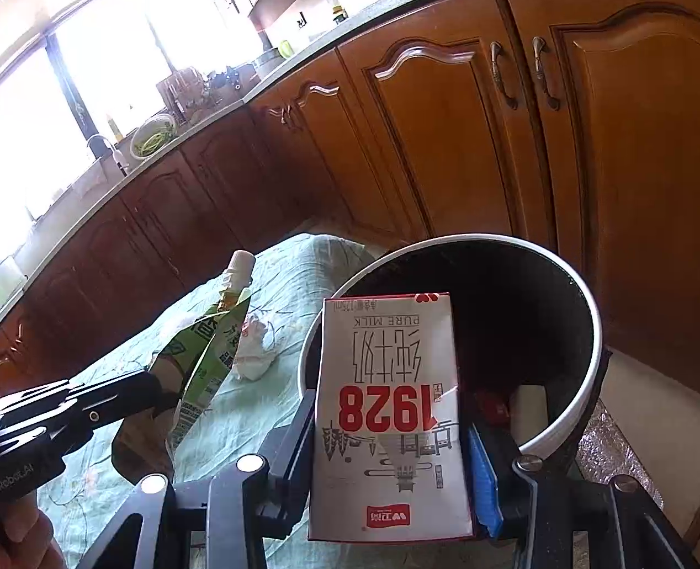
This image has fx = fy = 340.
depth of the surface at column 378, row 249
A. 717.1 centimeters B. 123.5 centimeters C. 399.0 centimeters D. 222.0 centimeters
B
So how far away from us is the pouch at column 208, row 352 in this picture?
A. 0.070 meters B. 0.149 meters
B
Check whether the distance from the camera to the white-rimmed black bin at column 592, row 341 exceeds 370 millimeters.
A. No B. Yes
A
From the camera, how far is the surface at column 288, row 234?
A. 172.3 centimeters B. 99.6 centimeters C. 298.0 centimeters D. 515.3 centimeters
A
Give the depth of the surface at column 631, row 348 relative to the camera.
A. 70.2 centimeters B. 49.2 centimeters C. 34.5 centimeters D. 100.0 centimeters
B
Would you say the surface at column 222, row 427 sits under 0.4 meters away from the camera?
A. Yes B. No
A
